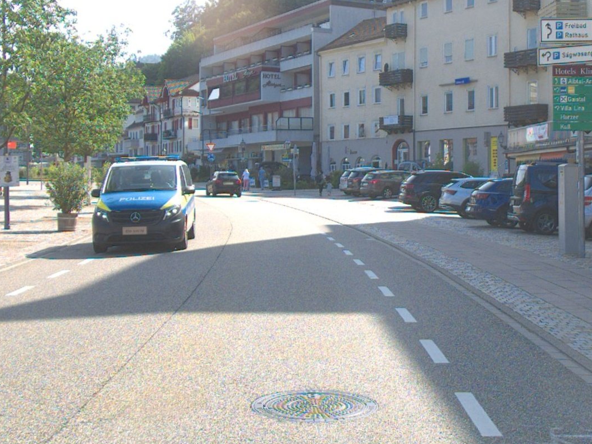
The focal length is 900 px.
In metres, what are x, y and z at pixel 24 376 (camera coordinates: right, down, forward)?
(-2.08, 1.13, 7.18)

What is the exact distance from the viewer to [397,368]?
7333mm

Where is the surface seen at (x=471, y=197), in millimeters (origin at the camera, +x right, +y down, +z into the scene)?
(5282, -705, 26833)

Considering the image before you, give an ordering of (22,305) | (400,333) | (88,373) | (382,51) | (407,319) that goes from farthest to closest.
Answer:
(382,51) > (22,305) > (407,319) > (400,333) > (88,373)

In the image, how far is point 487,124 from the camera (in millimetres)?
66019

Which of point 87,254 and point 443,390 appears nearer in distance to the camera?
point 443,390

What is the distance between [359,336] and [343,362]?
1.24m

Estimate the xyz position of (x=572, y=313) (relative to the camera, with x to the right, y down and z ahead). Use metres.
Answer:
(3.18, 1.01, 10.22)

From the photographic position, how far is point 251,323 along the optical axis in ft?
31.6

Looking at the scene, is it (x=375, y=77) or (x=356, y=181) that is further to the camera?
(x=375, y=77)

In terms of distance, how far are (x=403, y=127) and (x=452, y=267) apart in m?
58.8

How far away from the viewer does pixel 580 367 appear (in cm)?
742

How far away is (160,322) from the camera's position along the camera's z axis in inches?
380

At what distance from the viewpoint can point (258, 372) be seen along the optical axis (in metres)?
7.19

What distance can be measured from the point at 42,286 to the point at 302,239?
9.91 m

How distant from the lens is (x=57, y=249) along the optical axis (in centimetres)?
2144

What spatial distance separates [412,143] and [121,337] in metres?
66.3

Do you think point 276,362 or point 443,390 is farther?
point 276,362

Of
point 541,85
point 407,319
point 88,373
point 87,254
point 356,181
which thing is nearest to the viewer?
point 88,373

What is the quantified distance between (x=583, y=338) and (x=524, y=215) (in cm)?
1516

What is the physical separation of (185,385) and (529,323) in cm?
438

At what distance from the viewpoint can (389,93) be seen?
251 feet

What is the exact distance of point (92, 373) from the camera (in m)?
7.23
